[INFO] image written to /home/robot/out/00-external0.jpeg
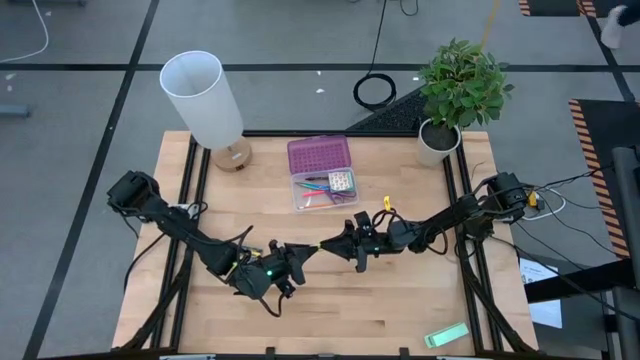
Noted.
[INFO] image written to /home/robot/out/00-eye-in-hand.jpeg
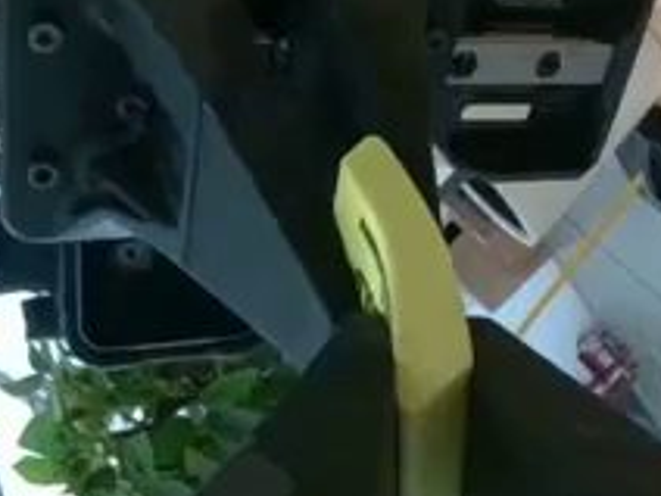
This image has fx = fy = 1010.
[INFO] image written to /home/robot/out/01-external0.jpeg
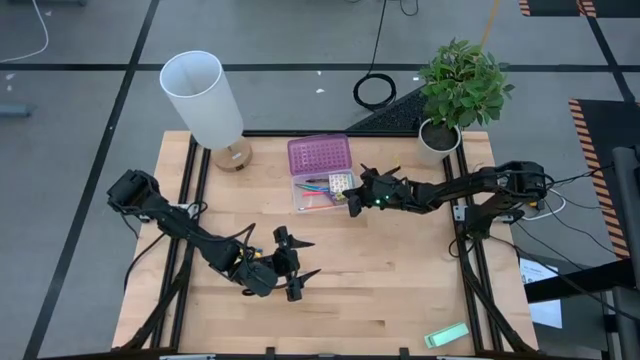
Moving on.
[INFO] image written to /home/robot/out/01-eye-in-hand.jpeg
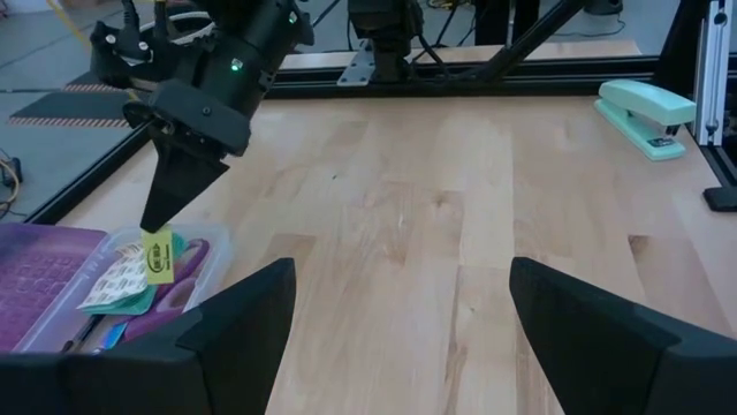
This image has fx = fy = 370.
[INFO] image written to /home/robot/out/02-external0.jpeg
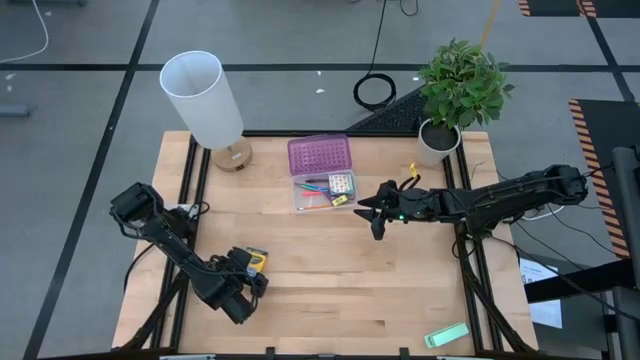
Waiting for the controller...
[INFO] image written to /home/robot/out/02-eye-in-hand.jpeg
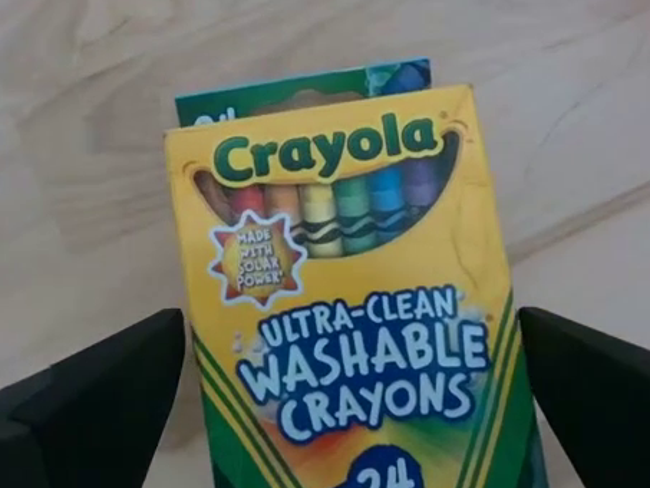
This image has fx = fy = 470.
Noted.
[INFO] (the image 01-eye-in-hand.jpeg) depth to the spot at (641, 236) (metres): 0.324
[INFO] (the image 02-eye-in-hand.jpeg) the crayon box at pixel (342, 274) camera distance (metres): 0.099
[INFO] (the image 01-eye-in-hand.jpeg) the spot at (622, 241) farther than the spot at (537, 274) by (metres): 0.231
